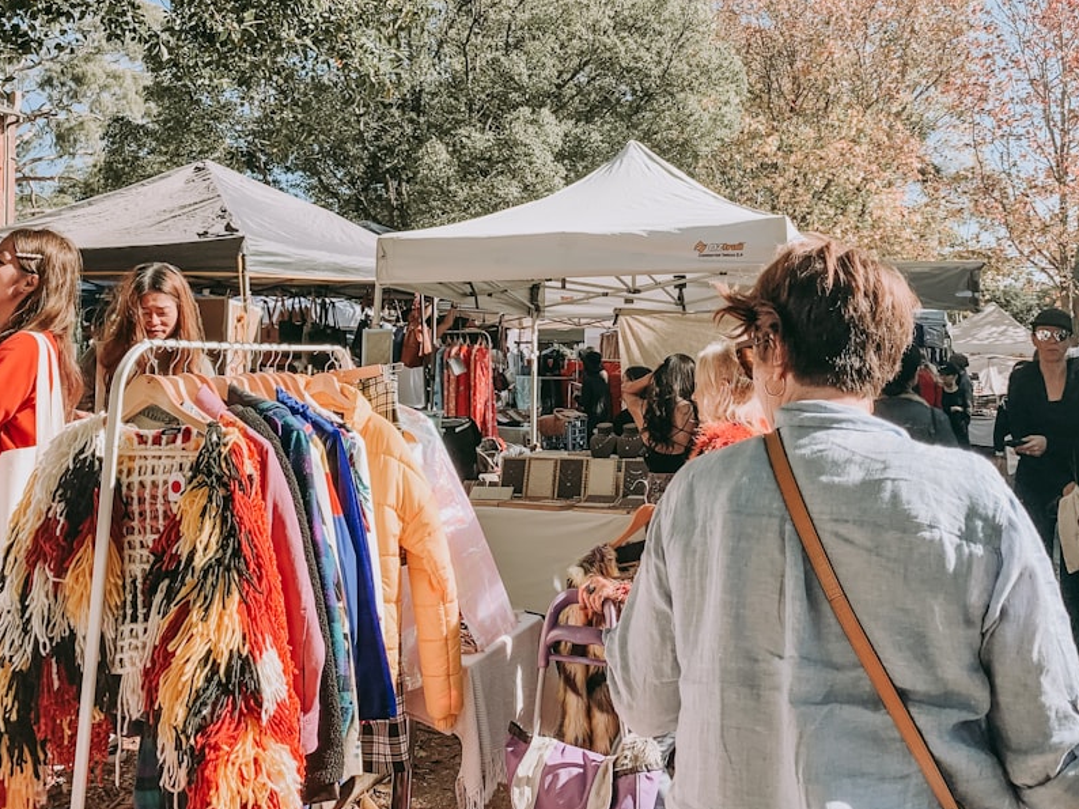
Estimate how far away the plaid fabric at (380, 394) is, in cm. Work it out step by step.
Endpoints: (388, 366), (389, 421)
True span: about 19.0 cm
Span in pixels = sqrt((389 - 388)^2 + (421 - 366)^2) = 55 px
Focal length: about 920 px
Depth = focal length * true span / span in pixels = 920 * 19.0 / 55 = 317.8 cm
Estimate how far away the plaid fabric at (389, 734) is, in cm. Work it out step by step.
Endpoints: (399, 692), (402, 766)
True span: about 22.4 cm
Span in pixels = sqrt((402 - 399)^2 + (766 - 692)^2) = 74 px
Depth = focal length * true span / span in pixels = 920 * 22.4 / 74 = 278.5 cm
